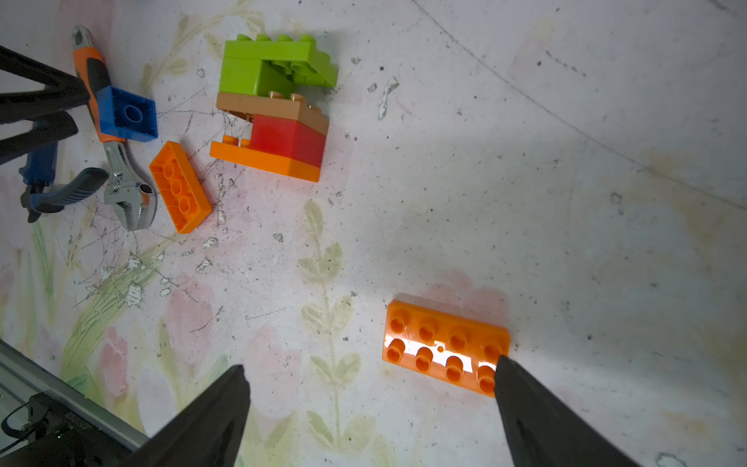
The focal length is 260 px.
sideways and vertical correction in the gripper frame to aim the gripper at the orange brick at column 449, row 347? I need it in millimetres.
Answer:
Right 41 mm, down 25 mm.
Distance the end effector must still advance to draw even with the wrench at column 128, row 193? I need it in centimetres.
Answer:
15.5 cm.
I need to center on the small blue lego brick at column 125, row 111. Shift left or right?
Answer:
Left.
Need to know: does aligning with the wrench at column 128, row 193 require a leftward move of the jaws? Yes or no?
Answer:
Yes.
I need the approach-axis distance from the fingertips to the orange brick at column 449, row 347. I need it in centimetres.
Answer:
3.4 cm.
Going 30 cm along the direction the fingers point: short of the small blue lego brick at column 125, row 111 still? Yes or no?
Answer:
No.
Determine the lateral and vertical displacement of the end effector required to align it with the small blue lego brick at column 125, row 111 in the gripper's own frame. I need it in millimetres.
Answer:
Left 207 mm, up 72 mm.
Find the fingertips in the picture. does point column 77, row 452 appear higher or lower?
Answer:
Lower.
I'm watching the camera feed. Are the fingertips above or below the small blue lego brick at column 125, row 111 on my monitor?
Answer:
Below.
